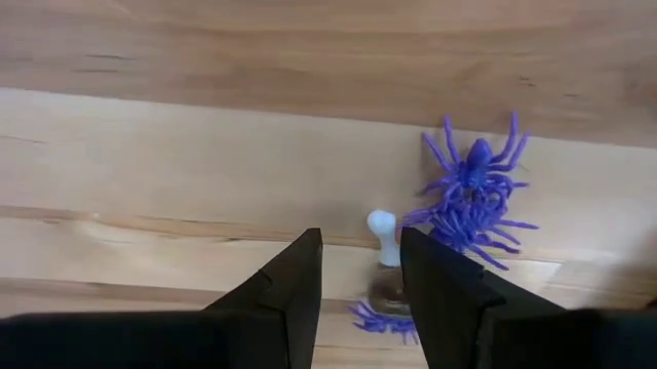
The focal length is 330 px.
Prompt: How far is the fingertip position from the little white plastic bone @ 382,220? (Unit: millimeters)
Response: 9mm

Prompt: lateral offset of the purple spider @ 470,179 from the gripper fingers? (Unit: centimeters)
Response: 2.9cm right

